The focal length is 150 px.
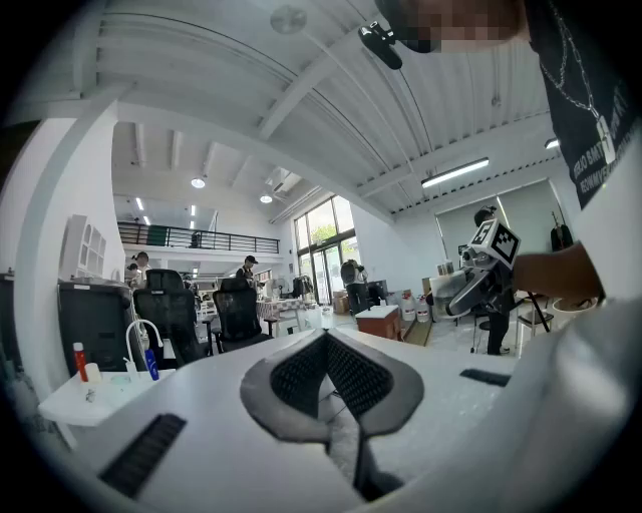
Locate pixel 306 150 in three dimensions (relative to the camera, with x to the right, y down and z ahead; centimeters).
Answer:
(-20.0, -136.4, 174.0)

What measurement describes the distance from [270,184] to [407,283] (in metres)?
6.26

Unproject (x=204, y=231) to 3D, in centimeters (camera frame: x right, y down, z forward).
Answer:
(-516.7, -103.0, 565.4)

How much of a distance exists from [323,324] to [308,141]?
3.81 m

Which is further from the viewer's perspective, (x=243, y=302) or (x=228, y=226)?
(x=228, y=226)

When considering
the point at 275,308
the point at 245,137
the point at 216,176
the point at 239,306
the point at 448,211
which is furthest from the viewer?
the point at 216,176

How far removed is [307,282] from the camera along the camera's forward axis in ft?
21.81

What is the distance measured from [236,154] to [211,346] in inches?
243.20

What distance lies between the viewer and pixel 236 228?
6.58m

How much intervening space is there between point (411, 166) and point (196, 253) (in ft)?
23.84

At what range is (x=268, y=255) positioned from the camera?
287.59 inches

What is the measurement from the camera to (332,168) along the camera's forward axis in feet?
7.05

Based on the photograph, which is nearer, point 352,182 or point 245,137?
point 245,137

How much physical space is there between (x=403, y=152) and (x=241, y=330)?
9.603ft

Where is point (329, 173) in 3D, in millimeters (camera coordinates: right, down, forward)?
(112, -1191, 2051)

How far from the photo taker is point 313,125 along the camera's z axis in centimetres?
138.5

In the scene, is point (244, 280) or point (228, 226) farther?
point (228, 226)

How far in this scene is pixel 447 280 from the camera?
221 mm

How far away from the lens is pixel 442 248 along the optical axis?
331.8 centimetres

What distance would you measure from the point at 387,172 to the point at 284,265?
6494 mm

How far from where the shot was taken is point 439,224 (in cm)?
349.5

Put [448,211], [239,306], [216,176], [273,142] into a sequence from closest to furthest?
[273,142]
[239,306]
[448,211]
[216,176]

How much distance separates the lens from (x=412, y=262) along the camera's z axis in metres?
3.82
